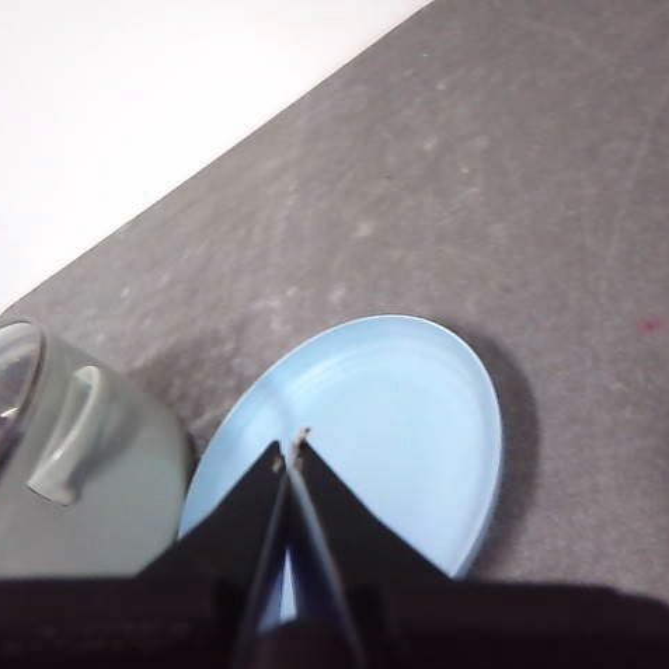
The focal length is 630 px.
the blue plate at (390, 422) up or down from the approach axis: Down
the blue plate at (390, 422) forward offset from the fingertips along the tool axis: 7.5 inches
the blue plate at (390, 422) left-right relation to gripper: Right
